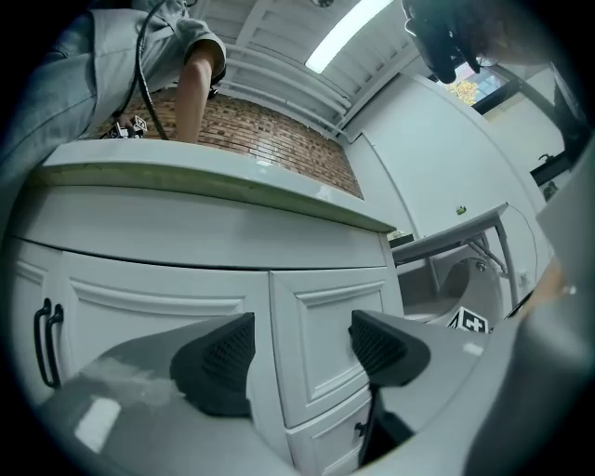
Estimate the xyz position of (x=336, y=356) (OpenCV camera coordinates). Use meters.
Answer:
(0.057, 0.182, 0.177)

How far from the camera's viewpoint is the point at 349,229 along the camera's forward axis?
28.0cm

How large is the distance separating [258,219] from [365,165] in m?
1.714

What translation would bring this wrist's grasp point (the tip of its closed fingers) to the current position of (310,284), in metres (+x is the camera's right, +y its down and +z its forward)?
(0.007, 0.010, 0.080)

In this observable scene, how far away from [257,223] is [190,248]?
0.288 feet

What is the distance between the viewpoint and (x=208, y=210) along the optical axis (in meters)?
0.155

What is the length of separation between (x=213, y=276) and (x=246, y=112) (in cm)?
151.2

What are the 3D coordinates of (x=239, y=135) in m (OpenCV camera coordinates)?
(-0.441, -0.766, 0.847)

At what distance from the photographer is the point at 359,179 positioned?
1510 mm

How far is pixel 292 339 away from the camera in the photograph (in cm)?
15.3

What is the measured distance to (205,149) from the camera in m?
0.137

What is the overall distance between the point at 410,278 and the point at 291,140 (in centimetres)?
152.3

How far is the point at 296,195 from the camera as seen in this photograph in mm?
189

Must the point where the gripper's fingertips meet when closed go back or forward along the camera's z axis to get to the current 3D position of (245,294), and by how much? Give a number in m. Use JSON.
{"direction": "forward", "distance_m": 0.037}

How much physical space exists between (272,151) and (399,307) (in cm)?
117.7

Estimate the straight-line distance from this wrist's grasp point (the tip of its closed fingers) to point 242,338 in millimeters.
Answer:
58

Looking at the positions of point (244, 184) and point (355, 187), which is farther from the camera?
point (355, 187)

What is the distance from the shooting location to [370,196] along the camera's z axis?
4.549 feet

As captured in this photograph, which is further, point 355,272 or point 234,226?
point 355,272

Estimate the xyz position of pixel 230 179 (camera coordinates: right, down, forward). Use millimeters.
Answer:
(-80, -69, 146)

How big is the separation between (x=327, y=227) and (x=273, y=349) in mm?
204

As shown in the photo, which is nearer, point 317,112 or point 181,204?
point 181,204

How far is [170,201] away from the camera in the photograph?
5.23 inches

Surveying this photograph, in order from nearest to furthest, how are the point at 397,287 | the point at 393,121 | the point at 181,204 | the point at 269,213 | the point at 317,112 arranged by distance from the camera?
the point at 181,204 → the point at 269,213 → the point at 397,287 → the point at 393,121 → the point at 317,112

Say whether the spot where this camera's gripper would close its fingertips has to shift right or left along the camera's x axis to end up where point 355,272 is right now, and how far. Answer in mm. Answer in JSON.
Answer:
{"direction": "right", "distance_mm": 95}

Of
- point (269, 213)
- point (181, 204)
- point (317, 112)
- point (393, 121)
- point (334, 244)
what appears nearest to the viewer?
point (181, 204)

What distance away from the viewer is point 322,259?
0.714ft
